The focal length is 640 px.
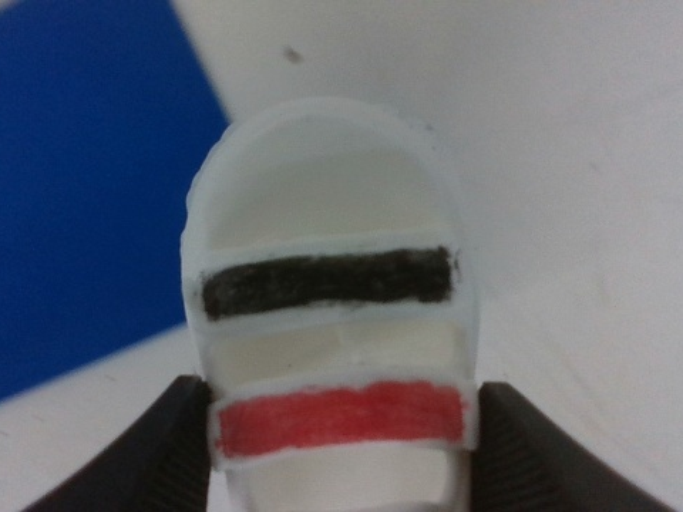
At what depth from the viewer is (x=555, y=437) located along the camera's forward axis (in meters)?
0.10

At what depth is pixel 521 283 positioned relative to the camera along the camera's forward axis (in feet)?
0.63

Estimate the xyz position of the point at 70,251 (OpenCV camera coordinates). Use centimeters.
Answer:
(-8.0, -0.1, 18.7)

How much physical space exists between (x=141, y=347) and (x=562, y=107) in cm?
14.0

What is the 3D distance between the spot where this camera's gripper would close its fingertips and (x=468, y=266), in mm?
85

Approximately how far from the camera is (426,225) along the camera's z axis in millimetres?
115

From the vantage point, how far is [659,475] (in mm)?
205

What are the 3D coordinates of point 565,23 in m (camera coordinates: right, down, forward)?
(0.059, -0.062, 0.176)

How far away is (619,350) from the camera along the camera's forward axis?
0.20 meters

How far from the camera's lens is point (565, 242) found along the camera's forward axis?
0.19m

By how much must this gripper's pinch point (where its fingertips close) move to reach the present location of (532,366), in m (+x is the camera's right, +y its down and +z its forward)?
(0.058, 0.002, 0.079)

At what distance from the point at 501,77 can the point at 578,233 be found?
50 mm

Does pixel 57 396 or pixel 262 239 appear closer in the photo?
pixel 262 239

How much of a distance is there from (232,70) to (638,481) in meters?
0.17

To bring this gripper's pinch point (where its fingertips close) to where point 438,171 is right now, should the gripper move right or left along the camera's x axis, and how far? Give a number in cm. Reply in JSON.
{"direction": "right", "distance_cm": 2.8}

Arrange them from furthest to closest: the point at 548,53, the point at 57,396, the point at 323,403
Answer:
the point at 57,396 > the point at 548,53 > the point at 323,403

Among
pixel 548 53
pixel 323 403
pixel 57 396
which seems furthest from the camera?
pixel 57 396

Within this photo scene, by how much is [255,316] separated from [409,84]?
0.10 metres

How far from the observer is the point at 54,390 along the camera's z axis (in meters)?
0.20

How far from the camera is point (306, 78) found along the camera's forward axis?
179 mm

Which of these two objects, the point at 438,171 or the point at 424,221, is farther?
the point at 438,171

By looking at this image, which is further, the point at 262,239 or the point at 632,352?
the point at 632,352

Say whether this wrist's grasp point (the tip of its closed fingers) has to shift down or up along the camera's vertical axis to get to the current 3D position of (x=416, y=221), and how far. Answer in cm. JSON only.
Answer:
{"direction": "up", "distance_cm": 3.7}

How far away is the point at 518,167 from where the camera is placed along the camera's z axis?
0.18 m

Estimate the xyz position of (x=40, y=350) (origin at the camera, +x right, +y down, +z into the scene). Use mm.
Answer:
(-92, 29, 193)

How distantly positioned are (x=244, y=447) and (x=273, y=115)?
103 mm
